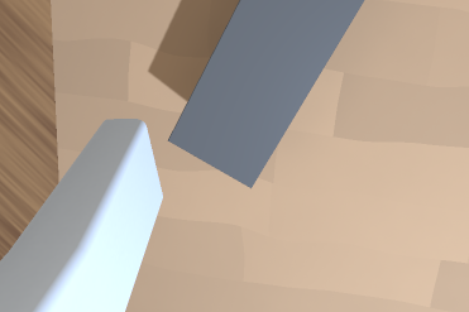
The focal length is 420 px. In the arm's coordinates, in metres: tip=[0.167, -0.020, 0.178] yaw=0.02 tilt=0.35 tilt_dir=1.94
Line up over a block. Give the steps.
Block: pixel (276, 44)
Where the gripper would land: (336, 54)
Error right in the image ≈ -0.029 m
Error up in the image ≈ 0.012 m
Image right, in the arm's axes = (cos(yaw), sin(yaw)) = (cos(0.02), sin(0.02)) = (1.000, 0.020)
Image up, in the arm's axes = (-sin(yaw), cos(yaw)) = (-0.020, 1.000)
Move = error right · image right + error up · image up = -0.029 · (1.000, 0.020) + 0.012 · (-0.020, 1.000) = (-0.029, 0.011) m
New position = tip + move = (0.167, -0.020) + (-0.029, 0.011) = (0.138, -0.009) m
Distance to move = √((-0.029)² + 0.011²) = 0.031 m
Already lined up (within 0.02 m)? 0.031 ≥ 0.02, so no
